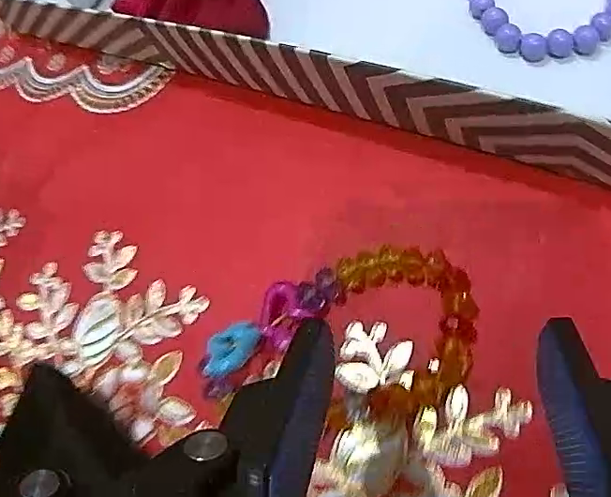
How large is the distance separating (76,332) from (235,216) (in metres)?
0.075

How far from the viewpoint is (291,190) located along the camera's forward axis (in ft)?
0.626

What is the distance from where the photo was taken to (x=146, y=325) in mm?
191

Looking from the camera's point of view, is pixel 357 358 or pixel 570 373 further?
pixel 357 358

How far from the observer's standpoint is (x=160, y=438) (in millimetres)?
176

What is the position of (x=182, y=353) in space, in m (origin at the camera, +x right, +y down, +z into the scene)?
(-0.041, 0.034, 0.183)

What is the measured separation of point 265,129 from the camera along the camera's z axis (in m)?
0.203

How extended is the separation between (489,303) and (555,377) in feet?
0.182

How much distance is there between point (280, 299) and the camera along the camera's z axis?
6.92 inches

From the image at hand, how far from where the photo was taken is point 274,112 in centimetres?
20.4

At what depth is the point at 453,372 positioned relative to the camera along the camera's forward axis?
0.153 meters

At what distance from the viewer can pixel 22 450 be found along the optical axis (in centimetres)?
16.4

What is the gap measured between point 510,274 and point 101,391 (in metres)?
0.140

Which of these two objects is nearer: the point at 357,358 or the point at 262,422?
the point at 262,422

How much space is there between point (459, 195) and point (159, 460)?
0.404 ft

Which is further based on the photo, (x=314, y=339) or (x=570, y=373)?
(x=314, y=339)

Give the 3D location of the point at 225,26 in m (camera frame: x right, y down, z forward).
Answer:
(-0.033, -0.083, 0.210)

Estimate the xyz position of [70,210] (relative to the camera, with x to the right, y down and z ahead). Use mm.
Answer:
(-96, -13, 222)

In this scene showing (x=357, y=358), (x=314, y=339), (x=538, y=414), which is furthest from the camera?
(x=357, y=358)

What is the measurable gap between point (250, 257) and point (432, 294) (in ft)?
0.197

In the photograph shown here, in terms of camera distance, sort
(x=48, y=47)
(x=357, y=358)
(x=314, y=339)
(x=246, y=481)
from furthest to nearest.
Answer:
(x=48, y=47) → (x=357, y=358) → (x=314, y=339) → (x=246, y=481)

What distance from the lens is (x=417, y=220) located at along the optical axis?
17.3cm

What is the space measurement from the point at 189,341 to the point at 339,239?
0.059m
